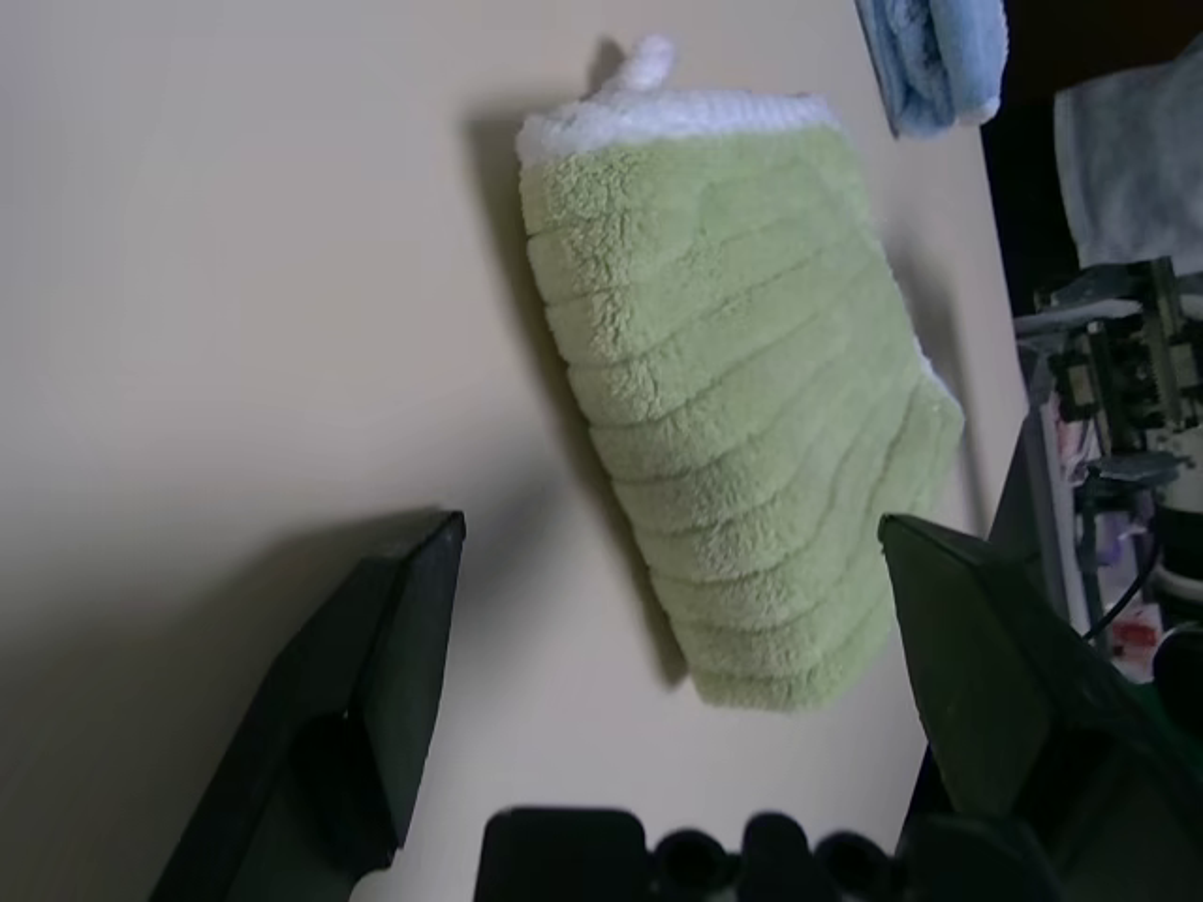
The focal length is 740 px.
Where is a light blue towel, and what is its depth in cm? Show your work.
Position in the image: (937, 51)
Edges: (876, 68), (1002, 68)
Size in the image = 1002 − 876 = 126 px
Real size ≈ 6.5 cm
Depth = focal length × real size / size in the image = 740 × 6.5 / 126 = 38.2 cm
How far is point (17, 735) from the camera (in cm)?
8.2
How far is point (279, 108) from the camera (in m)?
0.11
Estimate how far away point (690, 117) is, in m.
0.16
